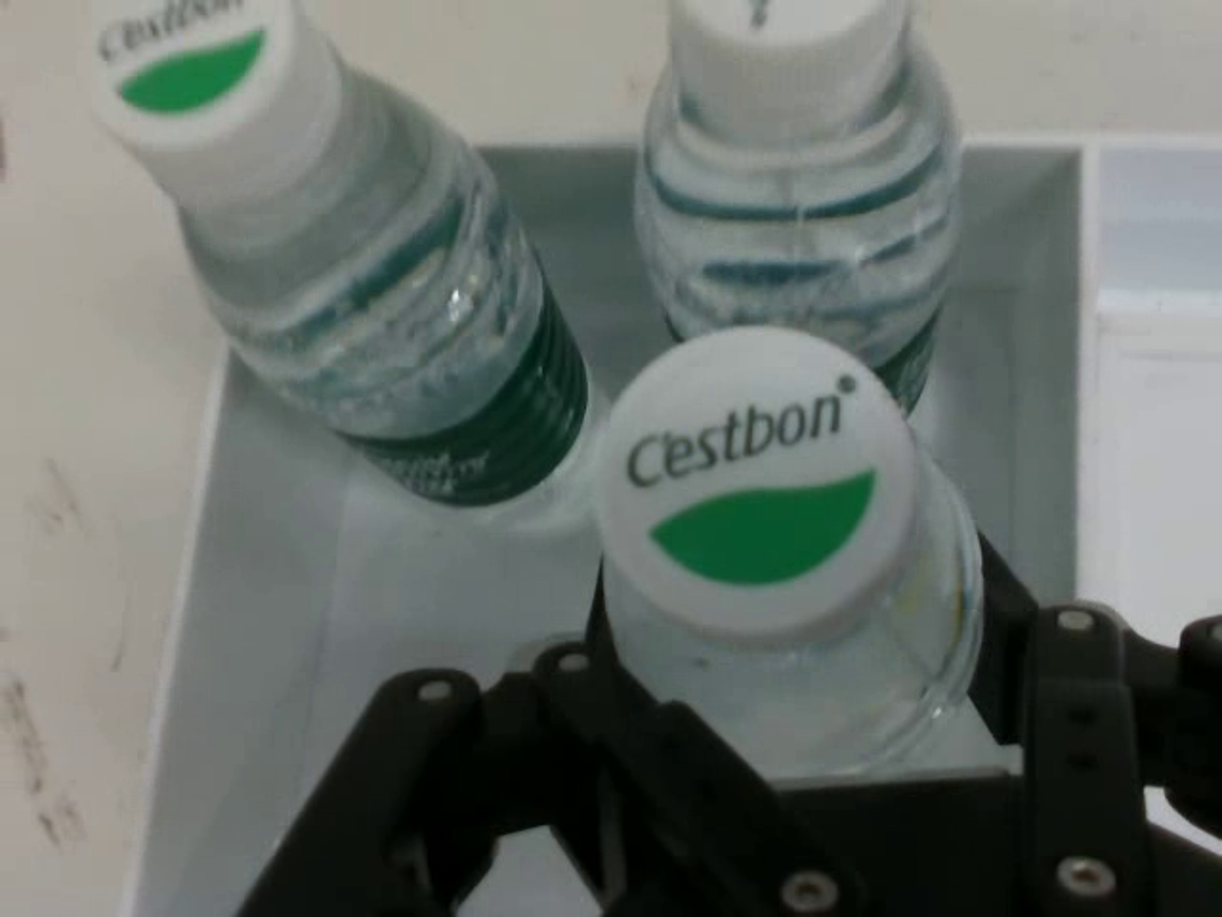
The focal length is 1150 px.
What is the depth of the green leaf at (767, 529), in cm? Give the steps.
Physical span: about 1.0 cm
Endpoints: (762, 490), (775, 581)
Apparent span = sqrt((775 - 762)^2 + (581 - 490)^2) = 92 px
Distance from the camera = focal length * physical span / apparent span = 1150 * 1.0 / 92 = 12.5 cm
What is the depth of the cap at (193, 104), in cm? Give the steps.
Physical span: about 3.3 cm
Endpoints: (94, 104), (340, 104)
Apparent span = 340 - 94 = 246 px
Distance from the camera = focal length * physical span / apparent span = 1150 * 3.3 / 246 = 15.4 cm
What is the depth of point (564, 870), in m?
0.304
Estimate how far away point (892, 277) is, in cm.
19.9
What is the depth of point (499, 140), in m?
0.267
